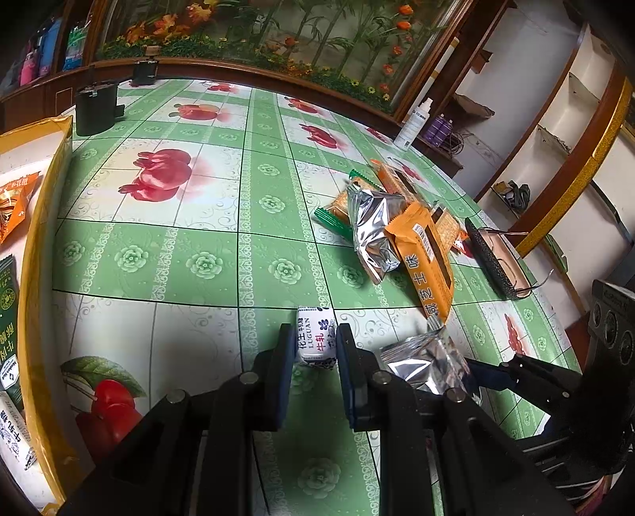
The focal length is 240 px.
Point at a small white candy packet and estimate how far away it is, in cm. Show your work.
Location: (316, 337)
Opposite edges: (315, 365), (316, 307)
Size in the image = √((316 − 315)² + (365 − 307)²) = 58 px
Physical size ≈ 3.1 cm
Distance from the camera = focal length × physical size / size in the image = 240 × 3.1 / 58 = 12.8 cm
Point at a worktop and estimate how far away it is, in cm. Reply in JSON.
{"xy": [167, 254], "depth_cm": 13.2}
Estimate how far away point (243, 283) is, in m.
0.143
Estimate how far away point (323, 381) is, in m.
0.124
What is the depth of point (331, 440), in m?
0.103
